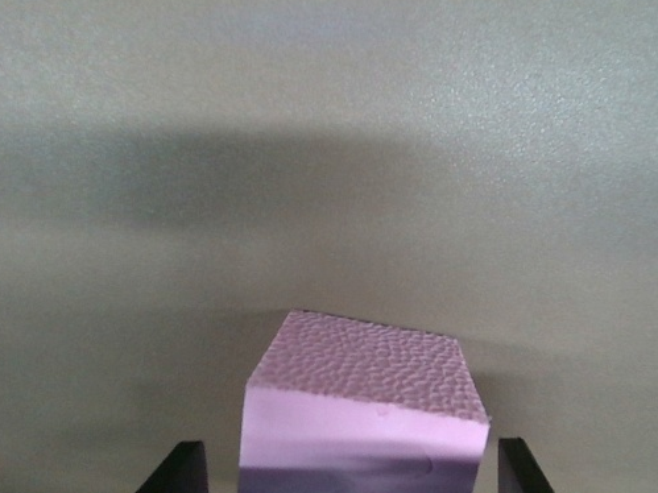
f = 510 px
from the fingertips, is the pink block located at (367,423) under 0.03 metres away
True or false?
false
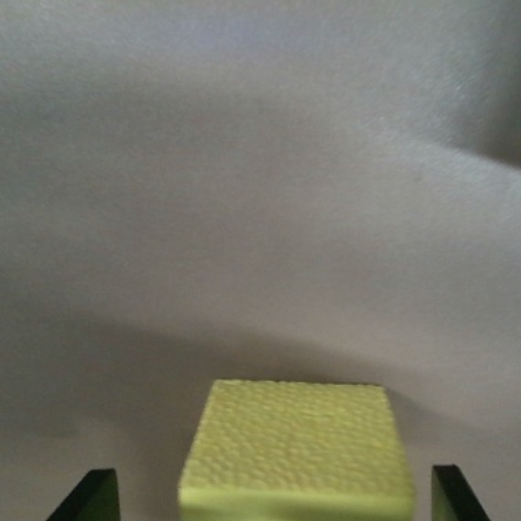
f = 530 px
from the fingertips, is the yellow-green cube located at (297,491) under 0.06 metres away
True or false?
true
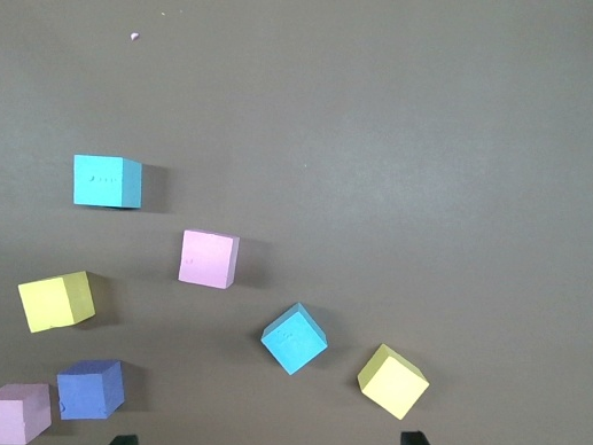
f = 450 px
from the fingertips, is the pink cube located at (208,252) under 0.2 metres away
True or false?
false
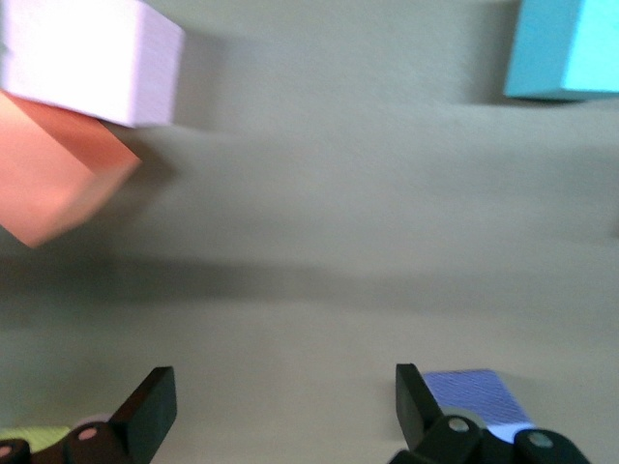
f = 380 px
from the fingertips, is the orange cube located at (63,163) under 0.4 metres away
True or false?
true
